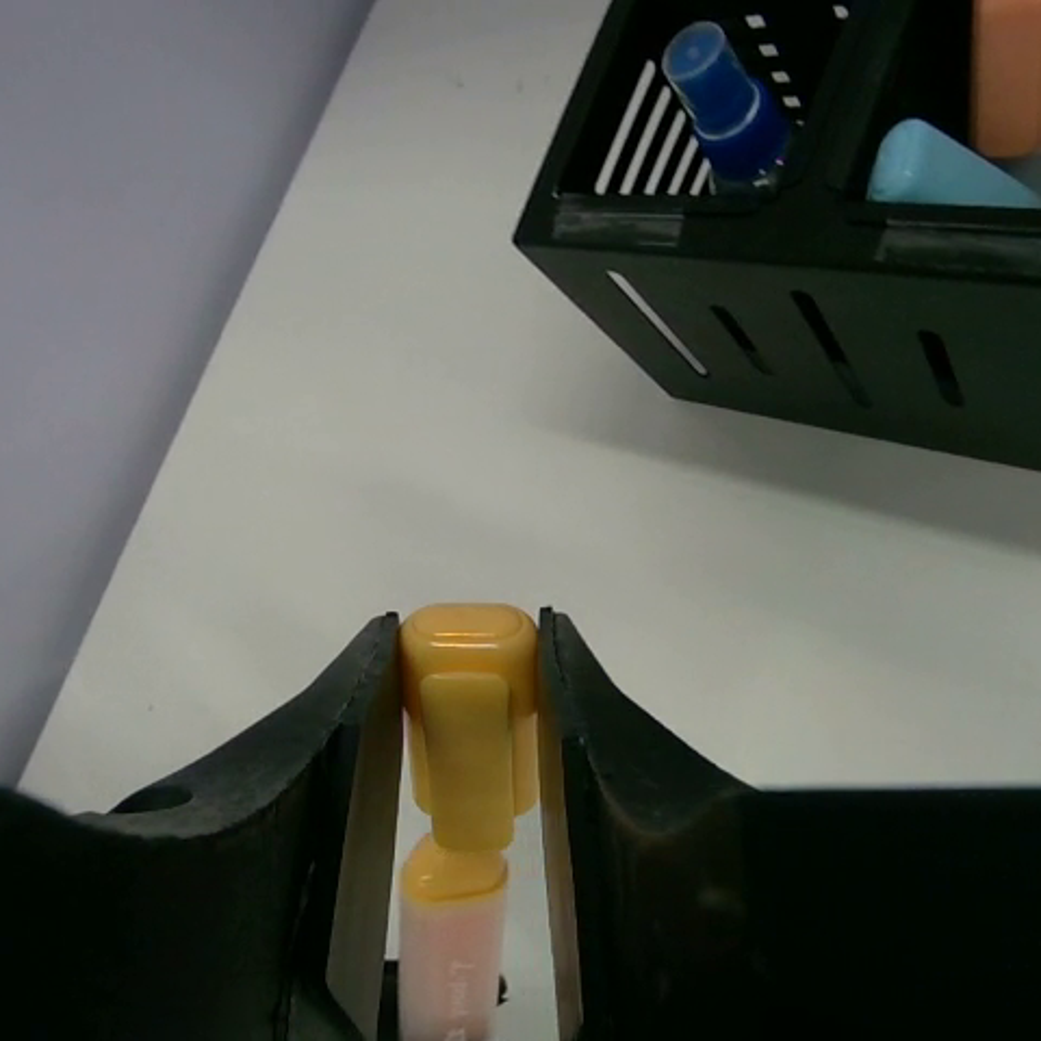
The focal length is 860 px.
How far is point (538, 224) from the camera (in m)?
0.269
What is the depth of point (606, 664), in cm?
35.3
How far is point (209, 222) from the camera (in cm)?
58.6
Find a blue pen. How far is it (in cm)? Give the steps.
Location: (738, 118)
Edge pixels: (692, 119), (761, 84)
Size in pixels = √((761 − 692)² + (119 − 84)²) = 77 px
Real size ≈ 2.0 cm
Distance from the camera = focal length × real size ÷ size in pixels = 860 × 2.0 ÷ 77 = 22.3 cm
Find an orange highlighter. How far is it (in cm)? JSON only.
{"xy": [1022, 37], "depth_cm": 20.7}
